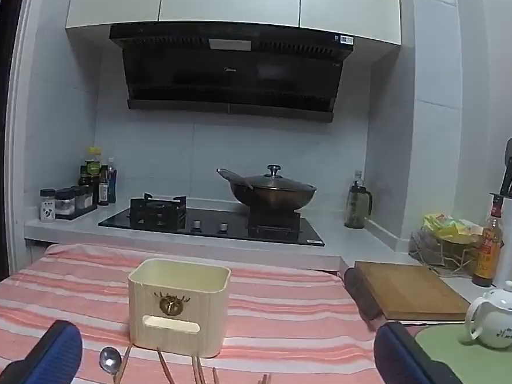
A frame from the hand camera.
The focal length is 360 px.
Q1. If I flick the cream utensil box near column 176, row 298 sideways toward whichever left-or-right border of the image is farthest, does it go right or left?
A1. right

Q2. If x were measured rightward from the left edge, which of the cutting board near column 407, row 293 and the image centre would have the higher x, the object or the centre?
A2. the object

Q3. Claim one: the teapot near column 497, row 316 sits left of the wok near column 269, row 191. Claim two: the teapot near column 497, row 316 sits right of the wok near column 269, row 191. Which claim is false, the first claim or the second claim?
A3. the first claim

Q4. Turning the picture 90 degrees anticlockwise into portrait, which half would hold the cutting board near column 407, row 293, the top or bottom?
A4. top

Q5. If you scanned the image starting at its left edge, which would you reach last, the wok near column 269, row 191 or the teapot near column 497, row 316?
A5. the teapot

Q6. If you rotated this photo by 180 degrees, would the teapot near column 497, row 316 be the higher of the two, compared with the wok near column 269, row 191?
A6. yes

